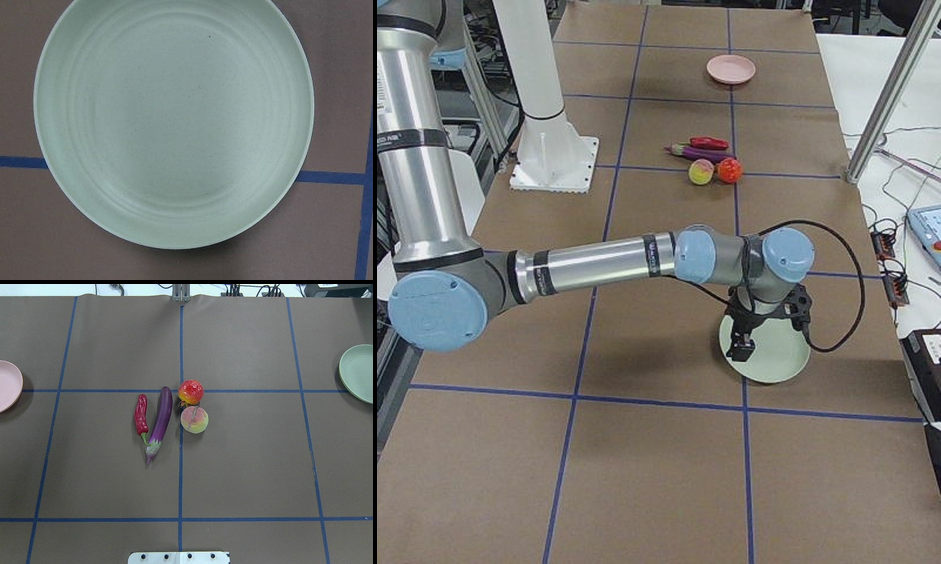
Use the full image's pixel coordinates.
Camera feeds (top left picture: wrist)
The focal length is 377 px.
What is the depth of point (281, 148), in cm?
32.0
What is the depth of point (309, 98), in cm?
29.9
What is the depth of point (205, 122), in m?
0.329
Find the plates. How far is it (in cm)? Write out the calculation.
Pixel: (172, 112)
Endpoints: (34, 119), (312, 119)
Size in pixels = 312 - 34 = 278 px
True size ≈ 23.0 cm
Depth = focal length × true size / size in pixels = 377 × 23.0 / 278 = 31.2 cm
